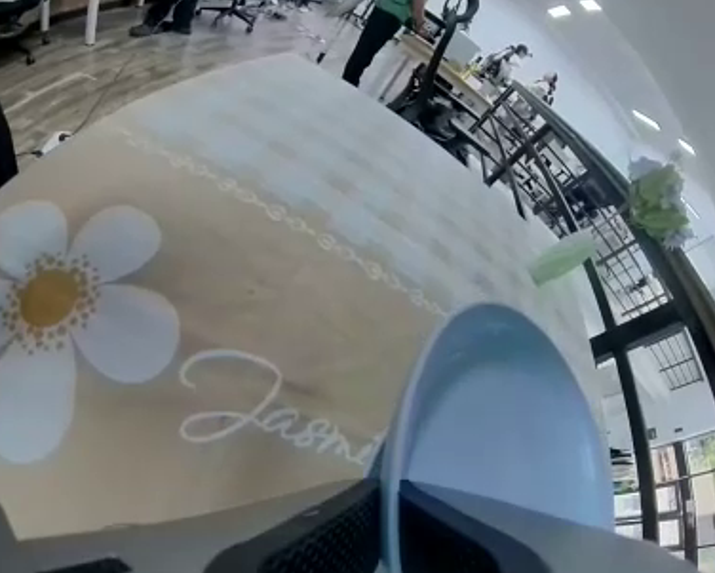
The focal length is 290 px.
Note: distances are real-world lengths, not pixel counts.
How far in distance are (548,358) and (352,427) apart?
0.510 feet

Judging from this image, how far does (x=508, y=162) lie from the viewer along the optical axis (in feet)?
5.135

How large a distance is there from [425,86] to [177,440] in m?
1.488

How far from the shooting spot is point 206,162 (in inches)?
9.87

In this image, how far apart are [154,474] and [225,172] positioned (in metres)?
0.243

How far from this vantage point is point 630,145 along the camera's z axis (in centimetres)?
329.0

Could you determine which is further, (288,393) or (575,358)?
(575,358)

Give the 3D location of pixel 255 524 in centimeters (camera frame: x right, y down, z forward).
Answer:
(-3.1, 6.6, 6.3)

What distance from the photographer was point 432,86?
1.190 meters

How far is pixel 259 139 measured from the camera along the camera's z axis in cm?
30.3

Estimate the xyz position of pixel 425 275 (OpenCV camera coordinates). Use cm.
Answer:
(7.2, -1.3, 30.6)

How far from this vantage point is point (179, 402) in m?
0.142

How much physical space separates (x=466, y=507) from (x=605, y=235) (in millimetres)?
4882

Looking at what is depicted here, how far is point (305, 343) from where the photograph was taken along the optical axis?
199 mm

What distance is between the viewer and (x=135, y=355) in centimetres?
14.5

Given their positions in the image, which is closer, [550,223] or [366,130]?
[366,130]

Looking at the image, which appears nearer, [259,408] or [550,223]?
[259,408]

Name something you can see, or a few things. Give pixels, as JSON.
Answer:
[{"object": "plate", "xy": [483, 414]}]
